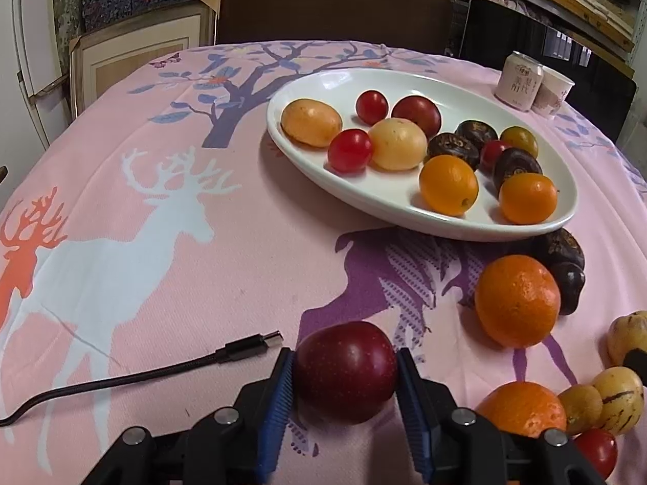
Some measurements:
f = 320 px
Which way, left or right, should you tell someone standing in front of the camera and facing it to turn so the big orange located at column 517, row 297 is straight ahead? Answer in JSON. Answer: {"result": "left"}
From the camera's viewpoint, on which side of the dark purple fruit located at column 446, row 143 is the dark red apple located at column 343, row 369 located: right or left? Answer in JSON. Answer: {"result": "left"}
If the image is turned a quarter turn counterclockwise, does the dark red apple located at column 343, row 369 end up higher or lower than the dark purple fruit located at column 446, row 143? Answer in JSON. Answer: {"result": "lower"}
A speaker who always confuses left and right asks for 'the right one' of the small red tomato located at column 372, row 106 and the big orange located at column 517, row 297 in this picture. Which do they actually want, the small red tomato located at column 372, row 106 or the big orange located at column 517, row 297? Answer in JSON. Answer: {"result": "the small red tomato"}
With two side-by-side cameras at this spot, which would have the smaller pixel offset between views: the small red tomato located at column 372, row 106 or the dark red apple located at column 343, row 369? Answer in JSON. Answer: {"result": "the small red tomato"}
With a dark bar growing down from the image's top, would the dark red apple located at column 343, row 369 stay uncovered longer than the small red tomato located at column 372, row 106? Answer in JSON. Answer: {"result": "yes"}
